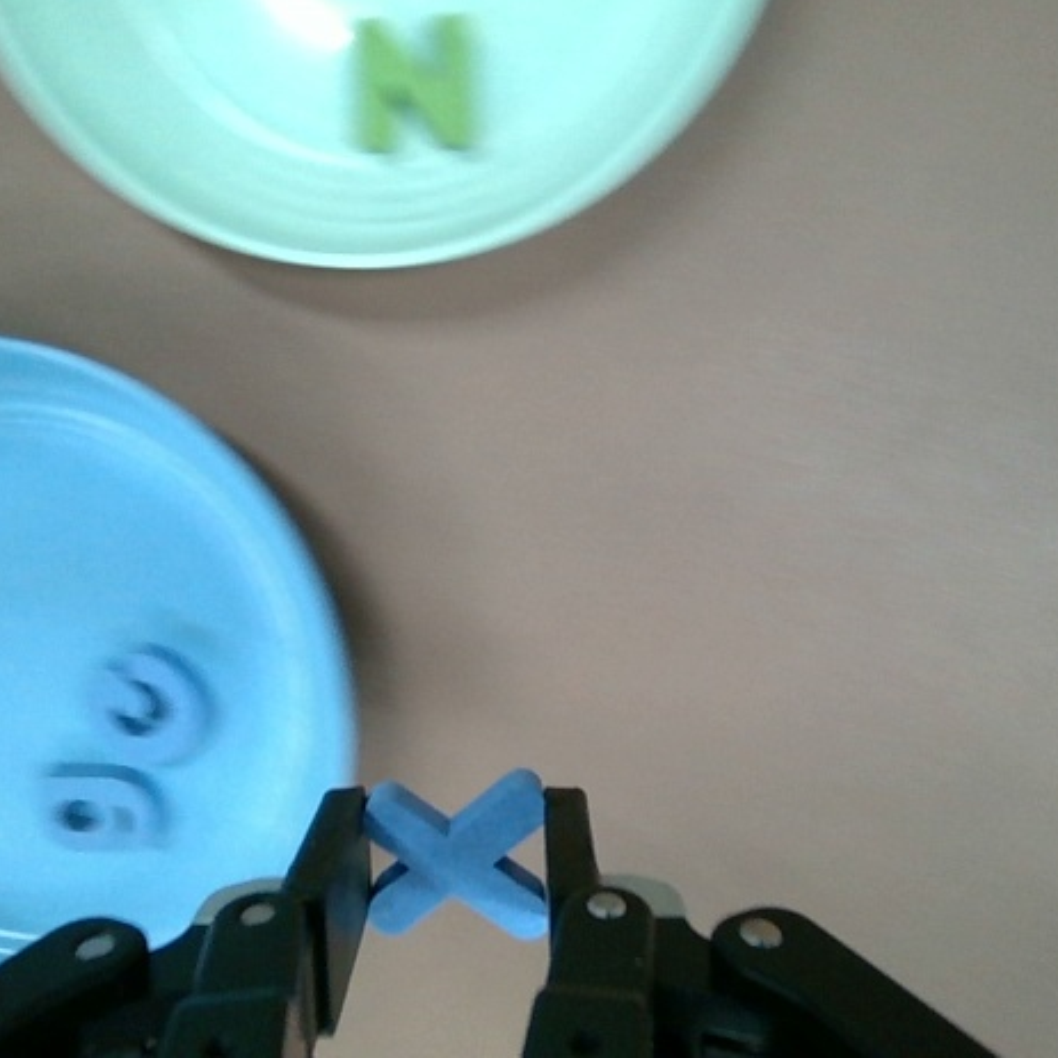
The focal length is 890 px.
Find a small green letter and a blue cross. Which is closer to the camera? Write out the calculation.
Small green letter: pixel (394, 81), depth: about 23.2 cm
Blue cross: pixel (449, 858), depth: about 14.4 cm
Compare the depths: 14.4 < 23.2
Closer to the camera: blue cross
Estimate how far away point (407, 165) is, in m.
0.233
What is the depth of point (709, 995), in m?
0.106
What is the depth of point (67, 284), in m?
0.246
